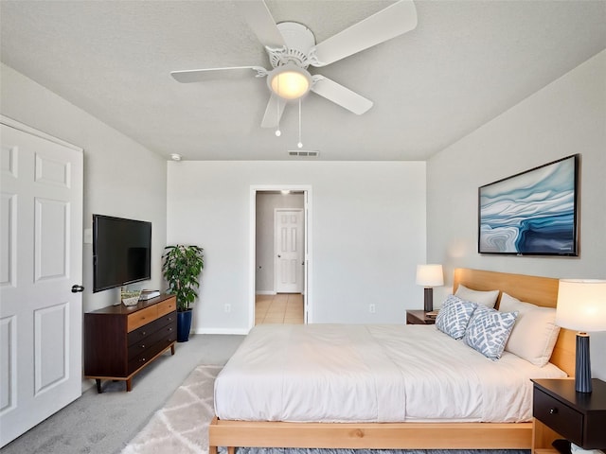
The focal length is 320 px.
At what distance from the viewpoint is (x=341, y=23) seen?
5.62ft

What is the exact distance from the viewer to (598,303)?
1657 millimetres

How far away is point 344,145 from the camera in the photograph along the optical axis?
396 cm

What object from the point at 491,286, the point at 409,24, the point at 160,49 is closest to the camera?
the point at 409,24

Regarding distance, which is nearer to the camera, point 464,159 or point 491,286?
point 491,286

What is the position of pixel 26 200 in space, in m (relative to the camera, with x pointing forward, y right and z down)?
(2.30, -1.97, -0.19)

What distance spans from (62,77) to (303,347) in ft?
8.70

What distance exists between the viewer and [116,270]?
3.16 m

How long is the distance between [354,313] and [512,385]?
280 centimetres

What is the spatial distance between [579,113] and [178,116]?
125 inches

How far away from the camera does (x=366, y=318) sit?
469 cm

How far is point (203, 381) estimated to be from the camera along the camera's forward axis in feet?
10.1

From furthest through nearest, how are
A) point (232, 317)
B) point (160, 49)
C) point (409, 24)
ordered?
1. point (232, 317)
2. point (160, 49)
3. point (409, 24)

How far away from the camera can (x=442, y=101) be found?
2709mm

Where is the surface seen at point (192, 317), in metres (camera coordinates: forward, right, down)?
(4.66, -1.60, 1.31)

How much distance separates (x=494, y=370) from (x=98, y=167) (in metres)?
3.72

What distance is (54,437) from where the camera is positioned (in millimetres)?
2229

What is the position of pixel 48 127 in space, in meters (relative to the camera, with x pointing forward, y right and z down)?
(2.56, -2.03, -0.80)

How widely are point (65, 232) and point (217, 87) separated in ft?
5.65

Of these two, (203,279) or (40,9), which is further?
(203,279)

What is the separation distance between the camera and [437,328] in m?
2.95

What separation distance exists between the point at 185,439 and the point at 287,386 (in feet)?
2.95

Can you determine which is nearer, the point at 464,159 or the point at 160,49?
the point at 160,49
